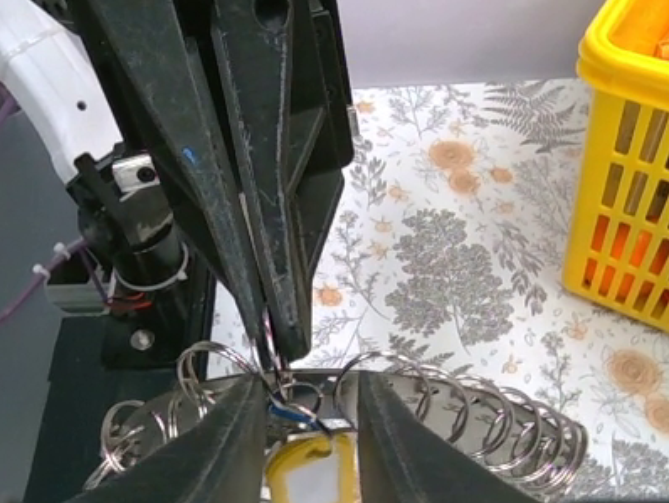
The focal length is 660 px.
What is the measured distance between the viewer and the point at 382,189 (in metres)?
0.654

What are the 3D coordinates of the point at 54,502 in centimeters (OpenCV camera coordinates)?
(-20.3, 18.1, 45.8)

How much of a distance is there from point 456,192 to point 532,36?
25.6 centimetres

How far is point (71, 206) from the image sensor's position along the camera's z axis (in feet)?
2.166

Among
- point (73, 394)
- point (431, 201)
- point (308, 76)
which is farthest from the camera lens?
point (431, 201)

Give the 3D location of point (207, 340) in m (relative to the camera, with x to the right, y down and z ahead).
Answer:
(-0.106, 0.075, 0.547)

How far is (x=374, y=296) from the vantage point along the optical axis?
569mm

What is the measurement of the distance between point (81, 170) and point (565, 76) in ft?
1.964

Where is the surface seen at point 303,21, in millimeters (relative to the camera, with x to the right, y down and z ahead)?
(-8, -60, 176)

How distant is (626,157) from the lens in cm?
42.3

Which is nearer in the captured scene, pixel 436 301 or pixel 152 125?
pixel 152 125

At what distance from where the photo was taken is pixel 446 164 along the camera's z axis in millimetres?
674

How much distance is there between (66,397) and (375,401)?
0.463 m

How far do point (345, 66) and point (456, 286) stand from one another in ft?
1.288

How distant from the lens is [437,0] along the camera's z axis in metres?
0.751

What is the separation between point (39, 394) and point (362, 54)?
1.719ft

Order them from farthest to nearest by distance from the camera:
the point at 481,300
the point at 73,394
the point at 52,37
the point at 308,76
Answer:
1. the point at 481,300
2. the point at 73,394
3. the point at 52,37
4. the point at 308,76

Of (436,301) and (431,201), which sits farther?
(431,201)

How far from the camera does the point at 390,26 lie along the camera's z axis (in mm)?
774

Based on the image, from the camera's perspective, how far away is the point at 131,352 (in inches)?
21.07

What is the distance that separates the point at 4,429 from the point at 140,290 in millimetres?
152

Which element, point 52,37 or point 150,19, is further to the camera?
point 52,37

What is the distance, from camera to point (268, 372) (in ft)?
0.490
